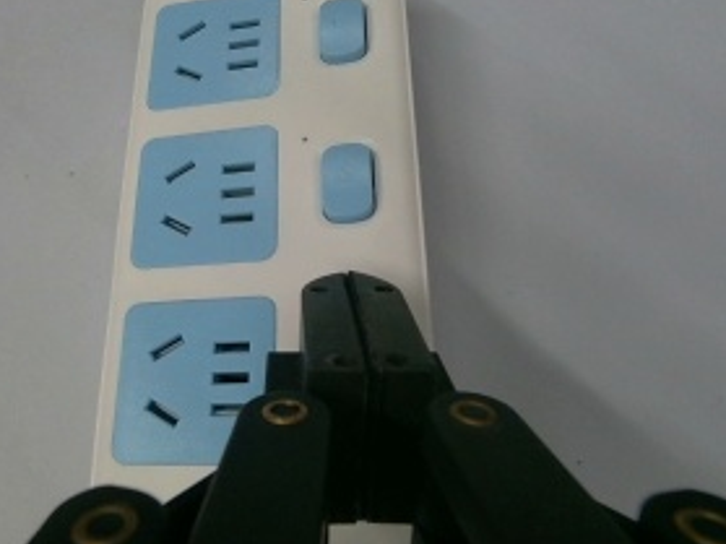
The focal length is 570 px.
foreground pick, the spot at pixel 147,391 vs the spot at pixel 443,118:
spot at pixel 147,391
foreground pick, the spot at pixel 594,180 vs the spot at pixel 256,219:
spot at pixel 256,219
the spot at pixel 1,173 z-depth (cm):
17.0
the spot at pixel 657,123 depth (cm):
15.3
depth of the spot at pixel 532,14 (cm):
16.8
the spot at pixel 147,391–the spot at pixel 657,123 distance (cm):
13.9
